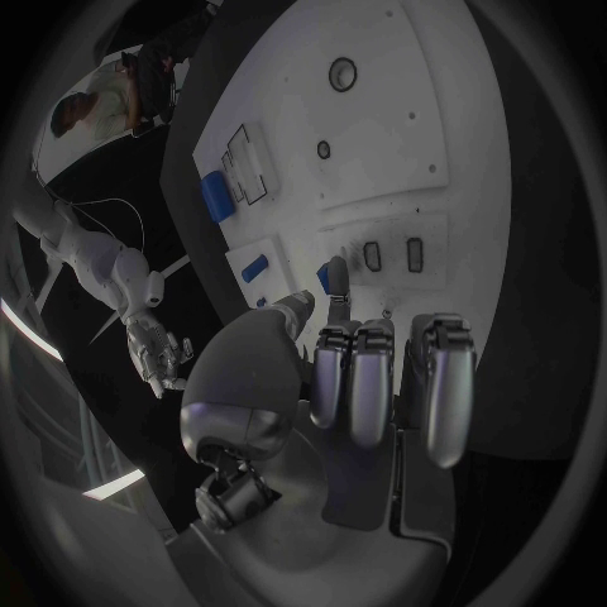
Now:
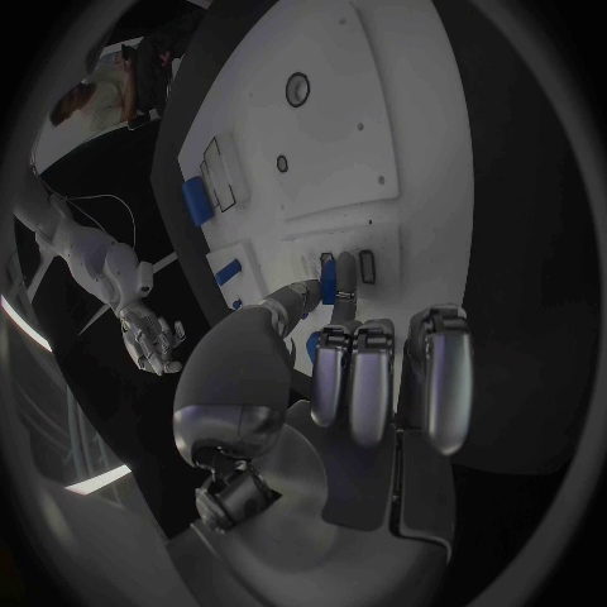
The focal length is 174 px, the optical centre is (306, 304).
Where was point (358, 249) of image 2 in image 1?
[406, 237]
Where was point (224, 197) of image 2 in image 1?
[251, 190]
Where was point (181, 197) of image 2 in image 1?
[196, 197]
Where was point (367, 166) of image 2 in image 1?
[418, 154]
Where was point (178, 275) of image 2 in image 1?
[190, 279]
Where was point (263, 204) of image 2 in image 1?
[297, 194]
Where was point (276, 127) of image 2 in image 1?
[316, 111]
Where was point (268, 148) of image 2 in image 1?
[307, 134]
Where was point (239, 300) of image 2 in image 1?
[263, 298]
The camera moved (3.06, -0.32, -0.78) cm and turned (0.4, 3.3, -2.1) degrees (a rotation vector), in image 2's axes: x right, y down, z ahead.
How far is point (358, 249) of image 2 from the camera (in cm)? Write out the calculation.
Same point in image 1: (406, 237)
Lens distortion: too large to triangulate
Depth by eye ≈ 12.9 cm
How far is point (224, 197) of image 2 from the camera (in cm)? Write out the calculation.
Same point in image 1: (251, 190)
Lens distortion: too large to triangulate
Depth by eye ≈ 17.7 cm
